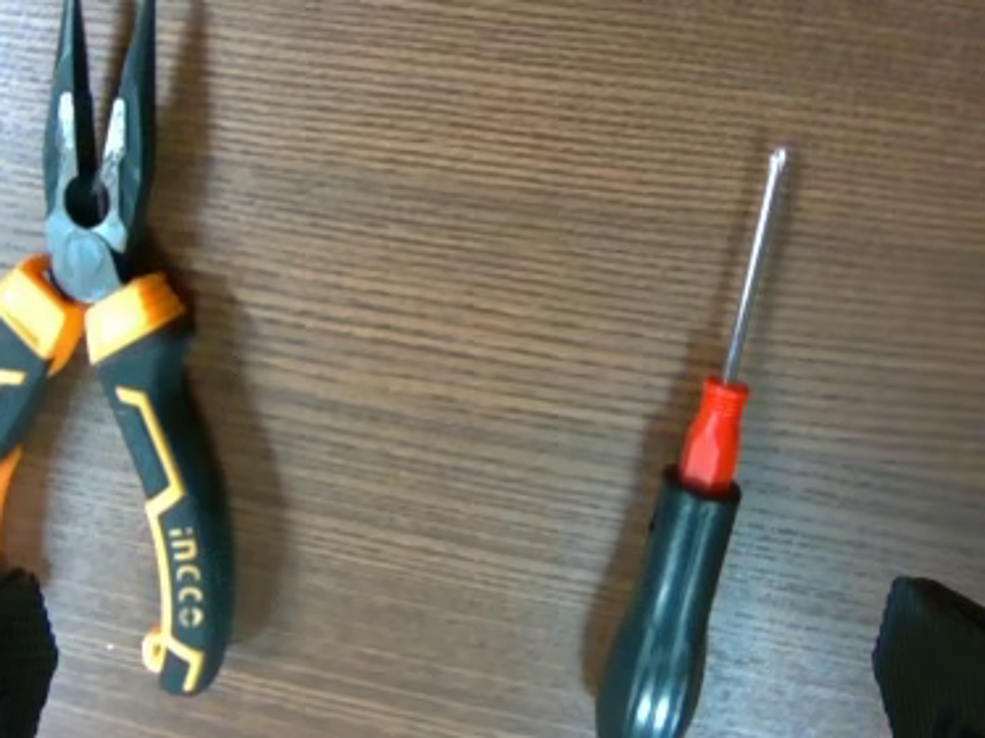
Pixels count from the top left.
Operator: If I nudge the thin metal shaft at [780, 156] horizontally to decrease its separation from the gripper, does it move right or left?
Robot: left
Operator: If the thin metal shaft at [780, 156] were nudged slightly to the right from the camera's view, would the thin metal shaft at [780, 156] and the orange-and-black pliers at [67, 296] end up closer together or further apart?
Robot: further apart
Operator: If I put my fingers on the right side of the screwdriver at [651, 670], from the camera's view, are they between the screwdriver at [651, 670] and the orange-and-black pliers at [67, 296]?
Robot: no
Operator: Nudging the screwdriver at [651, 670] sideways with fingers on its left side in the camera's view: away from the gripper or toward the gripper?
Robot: away from the gripper
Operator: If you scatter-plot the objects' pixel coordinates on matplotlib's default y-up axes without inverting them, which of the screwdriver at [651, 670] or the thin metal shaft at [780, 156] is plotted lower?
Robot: the thin metal shaft
